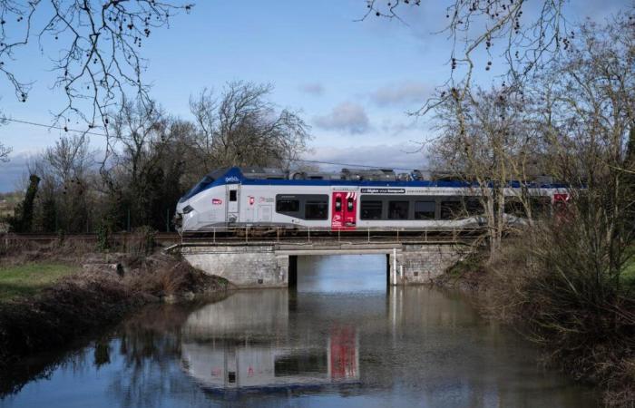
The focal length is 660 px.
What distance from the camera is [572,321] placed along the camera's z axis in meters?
13.7

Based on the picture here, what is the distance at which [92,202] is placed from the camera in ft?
126

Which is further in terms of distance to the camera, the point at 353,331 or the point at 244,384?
the point at 353,331

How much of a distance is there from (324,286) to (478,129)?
37.9ft

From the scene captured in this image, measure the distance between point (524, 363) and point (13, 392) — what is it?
11.9 meters

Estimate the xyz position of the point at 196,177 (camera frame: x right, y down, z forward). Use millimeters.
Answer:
(-8432, -1863, 45781)

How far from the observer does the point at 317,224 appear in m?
32.0

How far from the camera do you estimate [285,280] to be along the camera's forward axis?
32.4 m

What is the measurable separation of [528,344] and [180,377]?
968 cm

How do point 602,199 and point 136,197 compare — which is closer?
point 602,199

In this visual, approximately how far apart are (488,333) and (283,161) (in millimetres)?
26898

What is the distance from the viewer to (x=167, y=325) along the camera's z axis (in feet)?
73.7

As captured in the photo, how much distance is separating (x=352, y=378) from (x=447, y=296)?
1522cm

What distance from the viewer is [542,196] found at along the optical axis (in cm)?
2053

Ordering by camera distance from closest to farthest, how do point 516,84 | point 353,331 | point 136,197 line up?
point 516,84
point 353,331
point 136,197

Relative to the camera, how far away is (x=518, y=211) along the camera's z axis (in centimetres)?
2603

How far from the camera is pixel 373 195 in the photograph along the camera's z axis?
32.1 meters

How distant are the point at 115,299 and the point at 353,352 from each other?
1064 cm

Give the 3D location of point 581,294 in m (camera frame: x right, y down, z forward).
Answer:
(5.42, 1.85, 13.47)

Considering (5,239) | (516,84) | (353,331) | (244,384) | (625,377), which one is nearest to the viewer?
(516,84)

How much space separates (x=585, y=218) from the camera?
13.8m

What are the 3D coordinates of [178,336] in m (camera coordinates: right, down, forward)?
(-4.36, 4.16, 20.58)

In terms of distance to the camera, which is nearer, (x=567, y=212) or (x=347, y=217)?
(x=567, y=212)
